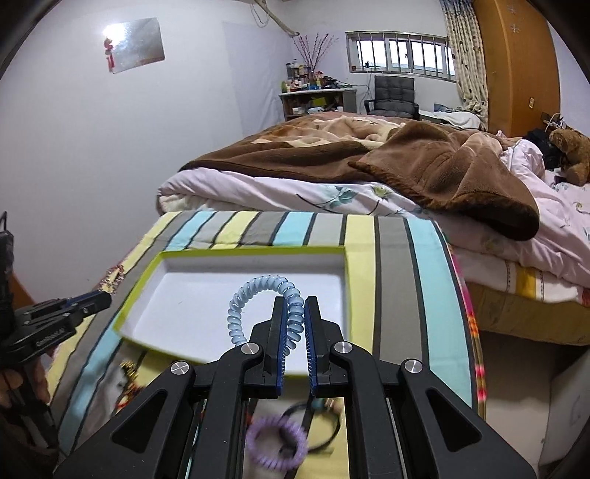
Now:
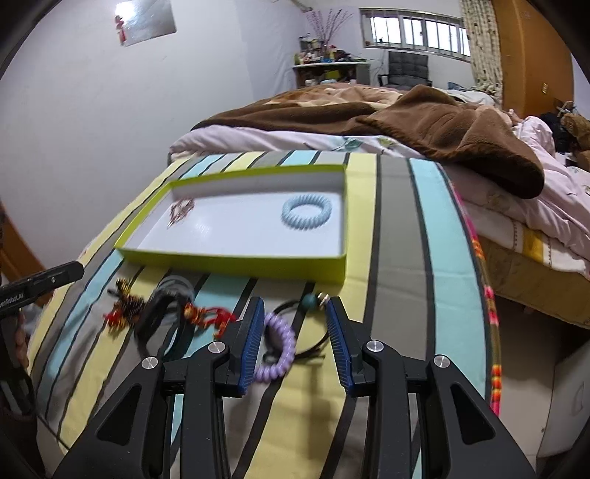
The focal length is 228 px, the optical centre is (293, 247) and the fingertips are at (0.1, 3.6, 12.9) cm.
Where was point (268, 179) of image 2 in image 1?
[266, 259]
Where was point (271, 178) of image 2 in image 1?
[269, 258]
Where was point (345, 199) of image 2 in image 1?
[346, 281]
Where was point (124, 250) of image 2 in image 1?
[122, 335]
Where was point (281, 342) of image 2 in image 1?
[293, 439]
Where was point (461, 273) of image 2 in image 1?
[455, 358]
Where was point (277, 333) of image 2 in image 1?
[289, 432]
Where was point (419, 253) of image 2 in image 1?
[417, 341]
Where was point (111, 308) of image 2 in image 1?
[119, 393]
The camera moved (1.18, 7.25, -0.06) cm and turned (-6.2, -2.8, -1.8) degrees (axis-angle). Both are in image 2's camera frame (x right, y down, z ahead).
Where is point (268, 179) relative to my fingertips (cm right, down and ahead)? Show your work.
In image 1: (266, 259)
Lens distortion: small
With the camera's turn undone = (266, 259) rotated by (6.2, 2.8, 1.8) degrees = (277, 234)
Shift in y = 234 - 179 = 55 px
Pixels from centre = 234 - 247 = -13 px
Depth = (focal length · move down - pixels from centre · move ahead) / shift = (228 · 7.25 - (-13) · (-0.06)) / 55 = (1653 - 0.78) / 55 = 1652.22 / 55 = 30.0 cm
Right of the camera ≈ -3.4 cm
Down from the camera ≈ -9.2 cm
From the fingertips = (right, down, depth) - fingertips = (-3.4, -9.2, 30.0) - (0.1, 3.6, 12.9) = (-3.5, -12.8, 17.1) cm
Between the fingers? no
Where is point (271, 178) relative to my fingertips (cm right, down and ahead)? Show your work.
In image 1: (269, 258)
Lens distortion: small
With the camera's turn undone = (269, 258) rotated by (6.2, 2.8, 1.8) degrees = (280, 233)
Shift in y = 233 - 178 = 55 px
Pixels from centre = 233 - 247 = -14 px
Depth = (focal length · move down - pixels from centre · move ahead) / shift = (228 · 7.25 - (-14) · (-0.06)) / 55 = (1653 - 0.84) / 55 = 1652.16 / 55 = 30.0 cm
Right of the camera ≈ -3.0 cm
Down from the camera ≈ -9.5 cm
From the fingertips = (right, down, depth) - fingertips = (-3.0, -9.5, 30.0) - (0.1, 3.6, 12.9) = (-3.1, -13.1, 17.1) cm
Between the fingers? no
